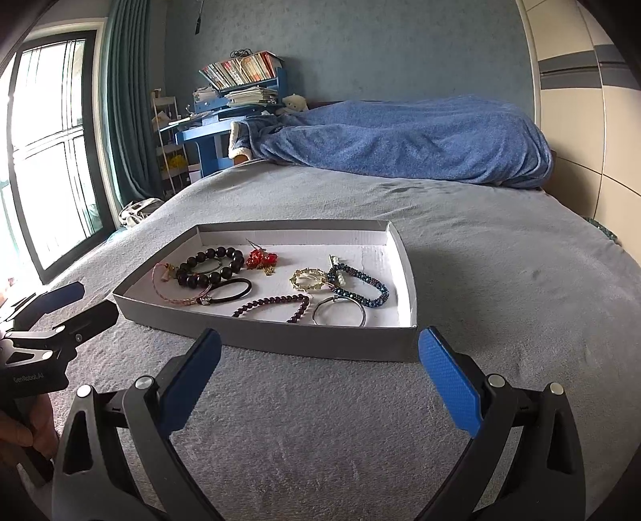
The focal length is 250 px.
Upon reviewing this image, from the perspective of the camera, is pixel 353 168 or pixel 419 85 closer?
pixel 353 168

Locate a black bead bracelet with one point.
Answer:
[210,267]

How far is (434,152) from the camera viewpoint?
2.555 feet

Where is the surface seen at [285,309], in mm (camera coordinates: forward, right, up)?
(227, -30, -44)

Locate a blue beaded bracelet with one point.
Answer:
[359, 283]

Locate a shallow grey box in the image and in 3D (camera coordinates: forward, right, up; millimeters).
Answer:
(280, 341), at (171, -27, -57)

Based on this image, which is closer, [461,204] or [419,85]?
[461,204]

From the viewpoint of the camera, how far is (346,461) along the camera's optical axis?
106 millimetres

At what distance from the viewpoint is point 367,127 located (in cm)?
97.8

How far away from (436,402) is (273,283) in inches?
7.81

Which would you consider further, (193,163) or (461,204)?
(193,163)

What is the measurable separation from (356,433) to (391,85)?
1.842 metres

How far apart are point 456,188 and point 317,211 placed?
1.488ft

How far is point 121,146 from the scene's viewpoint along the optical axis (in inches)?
50.07

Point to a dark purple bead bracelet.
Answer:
(276,307)

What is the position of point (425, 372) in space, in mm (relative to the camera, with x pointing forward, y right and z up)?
(156, 79, -80)

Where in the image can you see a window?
[43,140]

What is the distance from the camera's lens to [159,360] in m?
0.171

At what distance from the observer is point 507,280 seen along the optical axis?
0.237 m

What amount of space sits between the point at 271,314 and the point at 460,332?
17.2 centimetres

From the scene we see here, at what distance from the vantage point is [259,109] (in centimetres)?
120.6

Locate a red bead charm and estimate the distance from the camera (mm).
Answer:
[261,259], 298 mm

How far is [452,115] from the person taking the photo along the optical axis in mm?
796
